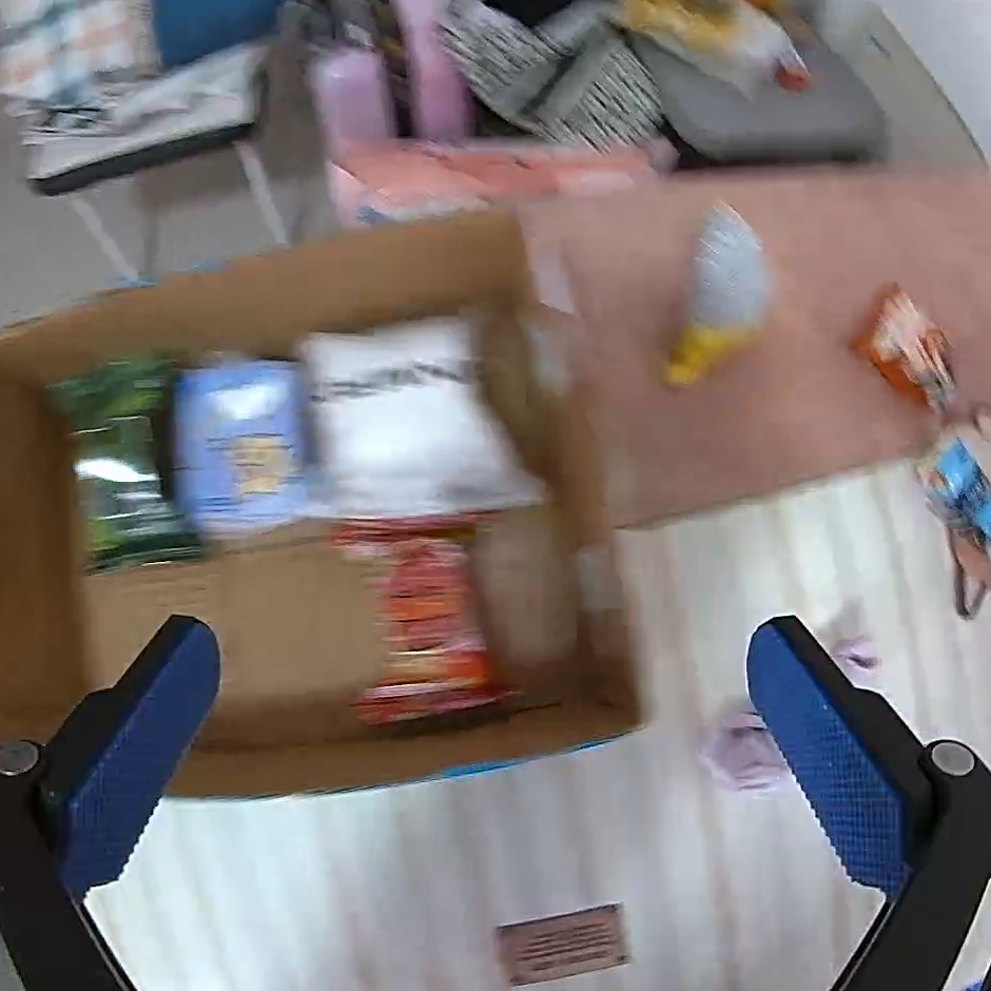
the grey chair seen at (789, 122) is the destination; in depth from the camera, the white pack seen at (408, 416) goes farther
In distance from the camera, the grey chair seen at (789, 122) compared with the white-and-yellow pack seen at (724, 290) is farther.
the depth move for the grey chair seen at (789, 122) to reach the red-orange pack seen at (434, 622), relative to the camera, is closer
